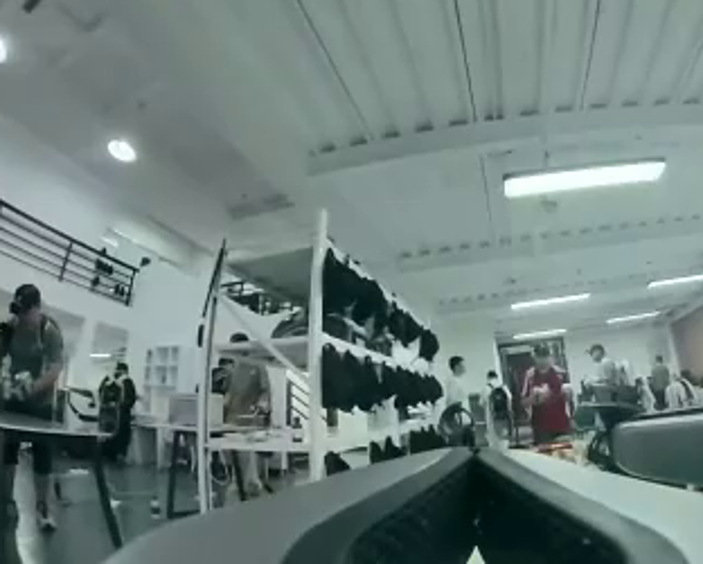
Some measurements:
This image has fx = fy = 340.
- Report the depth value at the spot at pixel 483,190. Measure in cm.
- 283 cm
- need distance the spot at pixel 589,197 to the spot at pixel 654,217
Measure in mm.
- 1139 mm
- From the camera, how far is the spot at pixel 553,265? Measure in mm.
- 3968 mm
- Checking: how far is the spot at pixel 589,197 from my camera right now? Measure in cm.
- 268 cm
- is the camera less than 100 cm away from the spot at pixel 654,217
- No
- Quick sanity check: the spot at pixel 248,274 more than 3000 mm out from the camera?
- No
